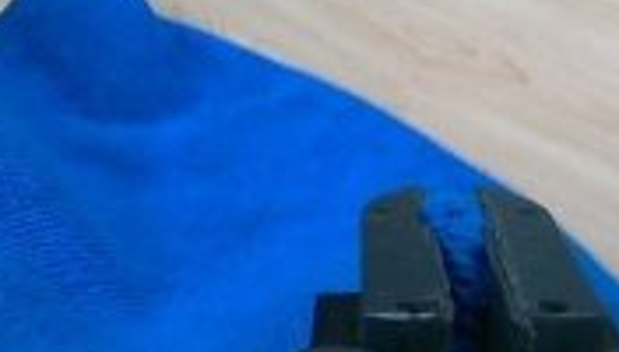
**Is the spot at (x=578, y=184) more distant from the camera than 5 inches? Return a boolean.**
True

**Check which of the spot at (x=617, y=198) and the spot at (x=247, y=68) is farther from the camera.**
The spot at (x=247, y=68)

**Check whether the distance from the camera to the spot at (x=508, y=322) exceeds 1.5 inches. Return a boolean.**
True

